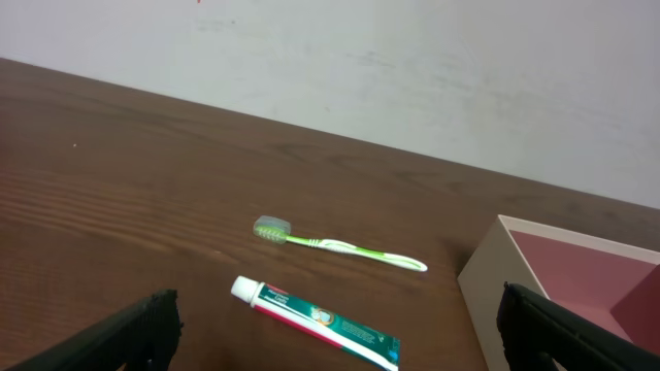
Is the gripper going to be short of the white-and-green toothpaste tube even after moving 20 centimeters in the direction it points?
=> Nope.
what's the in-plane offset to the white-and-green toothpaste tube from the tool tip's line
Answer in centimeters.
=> 1.4 left / 14.0 down
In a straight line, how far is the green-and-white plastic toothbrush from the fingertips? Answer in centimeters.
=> 26.3
